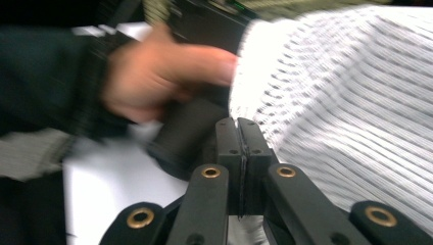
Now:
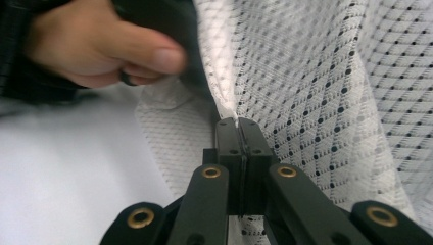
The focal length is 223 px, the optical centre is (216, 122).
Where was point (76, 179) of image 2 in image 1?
hidden
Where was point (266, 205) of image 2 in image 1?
on the gripper
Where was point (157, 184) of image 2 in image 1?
hidden
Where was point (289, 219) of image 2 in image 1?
on the gripper
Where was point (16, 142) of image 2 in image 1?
[92, 178]
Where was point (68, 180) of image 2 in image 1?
hidden
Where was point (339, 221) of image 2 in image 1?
on the gripper
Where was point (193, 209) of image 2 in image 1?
on the gripper
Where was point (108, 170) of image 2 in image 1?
hidden
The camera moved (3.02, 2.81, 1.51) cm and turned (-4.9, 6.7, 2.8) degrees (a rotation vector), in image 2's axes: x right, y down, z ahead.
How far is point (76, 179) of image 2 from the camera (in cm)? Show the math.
Match in image 1: hidden, so can't triangulate
Depth ≈ 18.8 cm
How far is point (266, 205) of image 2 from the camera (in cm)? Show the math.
Match in image 1: it moves with the camera, so can't triangulate
Depth ≈ 7.6 cm
